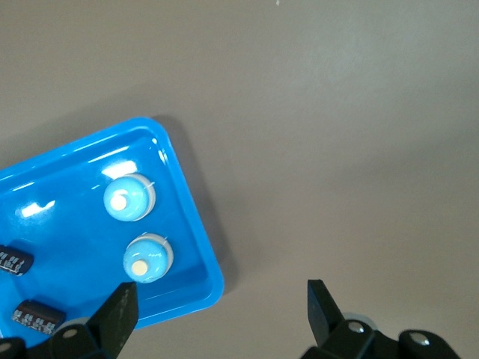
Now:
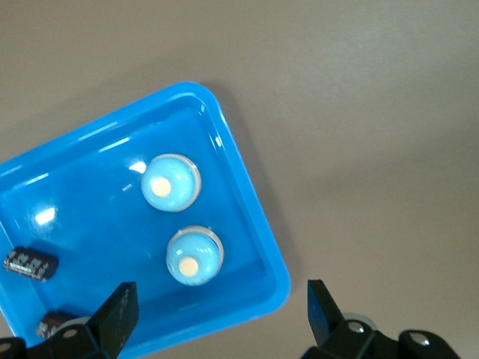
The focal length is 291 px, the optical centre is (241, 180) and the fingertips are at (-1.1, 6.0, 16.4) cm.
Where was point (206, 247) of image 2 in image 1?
[155, 252]
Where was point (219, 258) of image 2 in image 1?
[168, 261]
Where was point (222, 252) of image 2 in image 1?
[171, 256]
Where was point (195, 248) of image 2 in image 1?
[146, 253]
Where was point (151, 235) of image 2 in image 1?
[112, 239]
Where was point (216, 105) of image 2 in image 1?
[166, 137]
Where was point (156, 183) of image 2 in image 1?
[114, 199]
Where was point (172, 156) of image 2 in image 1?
[131, 176]
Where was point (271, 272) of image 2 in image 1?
[208, 275]
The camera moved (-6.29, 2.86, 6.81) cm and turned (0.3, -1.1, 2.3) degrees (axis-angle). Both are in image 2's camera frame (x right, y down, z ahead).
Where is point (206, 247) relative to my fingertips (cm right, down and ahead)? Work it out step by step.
Match in image 1: (155, 252)
Lens distortion: small
Without the rotation = (155, 252) rotated by (-0.3, 1.1, -2.3) degrees = (164, 256)
Shift in x = 164 − 206 = -42 px
Pixels from centre = 164 − 241 = -77 px
Depth = (focal length × move right − pixels from centre × move ahead) ÷ shift = (291 × (-6.29) − (-77) × 6.81) ÷ (-42) = (-1830.39 − (-524.37)) ÷ (-42) = -1306.02 ÷ (-42) = 31.1 cm
Right of the camera = (x − centre x) × depth ÷ focal length = (206 − 241) × 31.1 ÷ 291 = -3.7 cm
Down from the camera = (y − centre y) × depth ÷ focal length = (247 − 180) × 31.1 ÷ 291 = 7.2 cm
From the fingertips = (right, down, depth) − fingertips = (-3.7, 7.2, 31.1) − (-1.1, 6.0, 16.4) = (-2.6, 1.2, 14.7) cm
Between the fingers? no
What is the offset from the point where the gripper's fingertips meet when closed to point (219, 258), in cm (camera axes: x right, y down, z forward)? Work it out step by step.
Match in image 1: (168, 261)
Lens distortion: small
Without the rotation = (168, 261) rotated by (-0.3, 1.1, -2.3) degrees = (177, 265)
Shift in x = 177 − 219 = -42 px
Pixels from centre = 177 − 241 = -64 px
Depth = (focal length × move right − pixels from centre × move ahead) ÷ shift = (291 × (-6.29) − (-64) × 6.81) ÷ (-42) = (-1830.39 − (-435.84)) ÷ (-42) = -1394.55 ÷ (-42) = 33.2 cm
Right of the camera = (x − centre x) × depth ÷ focal length = (219 − 241) × 33.2 ÷ 291 = -2.5 cm
Down from the camera = (y − centre y) × depth ÷ focal length = (258 − 180) × 33.2 ÷ 291 = 8.9 cm
From the fingertips = (right, down, depth) − fingertips = (-2.5, 8.9, 33.2) − (-1.1, 6.0, 16.4) = (-1.4, 2.9, 16.8) cm
Between the fingers? no
